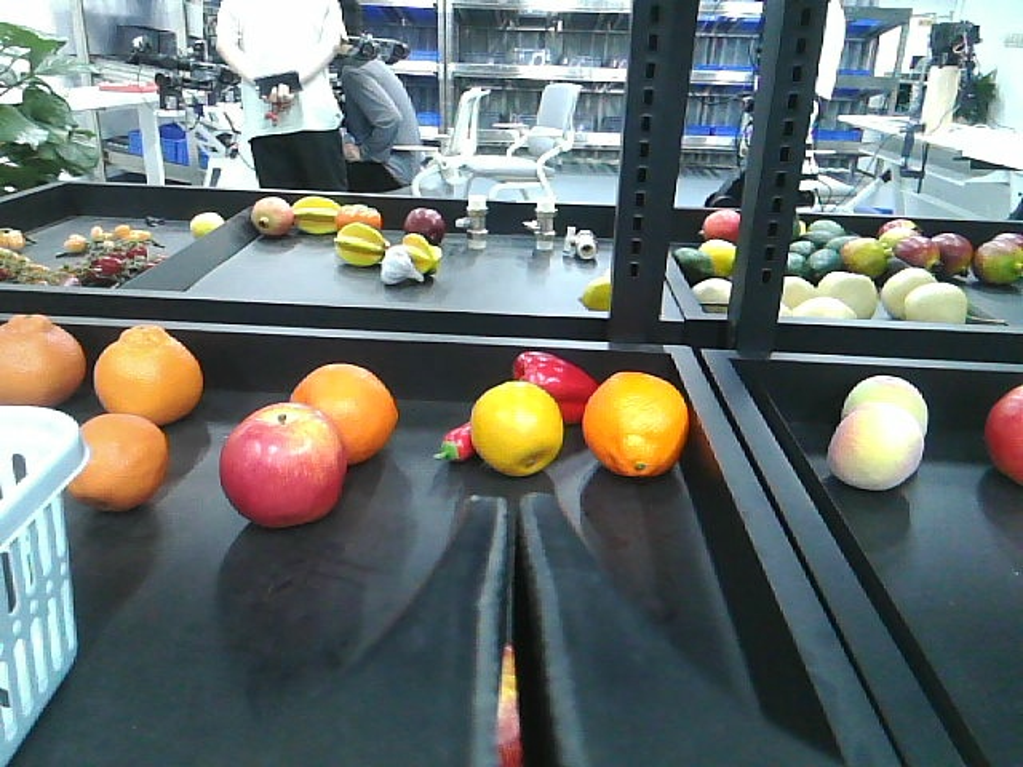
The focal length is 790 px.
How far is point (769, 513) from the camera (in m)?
0.546
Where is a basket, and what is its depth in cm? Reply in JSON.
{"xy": [43, 454], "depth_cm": 42.5}
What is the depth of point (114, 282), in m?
1.222
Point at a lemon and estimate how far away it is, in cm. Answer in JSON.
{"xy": [517, 424], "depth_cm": 67.6}
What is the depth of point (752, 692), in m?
0.482
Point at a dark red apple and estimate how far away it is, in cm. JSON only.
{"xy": [424, 222], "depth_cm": 146.4}
